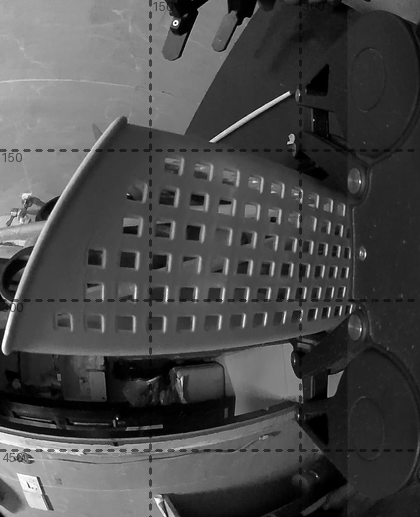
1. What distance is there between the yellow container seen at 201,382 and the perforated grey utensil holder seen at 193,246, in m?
1.8 m.
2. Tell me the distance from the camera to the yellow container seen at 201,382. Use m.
1.6 m.
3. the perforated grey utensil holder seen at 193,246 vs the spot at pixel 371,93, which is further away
The perforated grey utensil holder seen at 193,246.
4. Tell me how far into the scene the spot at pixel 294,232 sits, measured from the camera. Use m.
0.1 m.
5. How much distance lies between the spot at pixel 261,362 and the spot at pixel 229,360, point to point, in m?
0.4 m.
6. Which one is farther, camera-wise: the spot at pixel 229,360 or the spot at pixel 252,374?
The spot at pixel 229,360.
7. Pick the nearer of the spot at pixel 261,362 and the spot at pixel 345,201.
The spot at pixel 345,201.
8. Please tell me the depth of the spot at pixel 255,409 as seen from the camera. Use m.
1.4 m.
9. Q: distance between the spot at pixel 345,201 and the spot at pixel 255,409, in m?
1.6 m.
